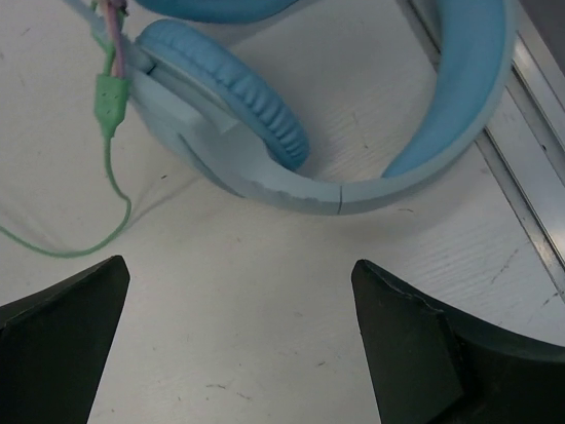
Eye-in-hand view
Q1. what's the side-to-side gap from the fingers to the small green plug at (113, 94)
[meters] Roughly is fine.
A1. Something like 0.06 meters to the left.

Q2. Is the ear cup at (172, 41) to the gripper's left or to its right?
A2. Left.

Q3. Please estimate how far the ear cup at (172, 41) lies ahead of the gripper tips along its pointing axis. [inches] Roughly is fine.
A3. 4 inches or so.

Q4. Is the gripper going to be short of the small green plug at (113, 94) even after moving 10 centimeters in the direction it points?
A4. no

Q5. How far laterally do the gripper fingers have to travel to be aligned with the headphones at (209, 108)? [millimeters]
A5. My estimate is 17 millimeters to the left.

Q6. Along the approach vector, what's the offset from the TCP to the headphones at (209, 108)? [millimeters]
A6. About 82 millimeters, forward only.

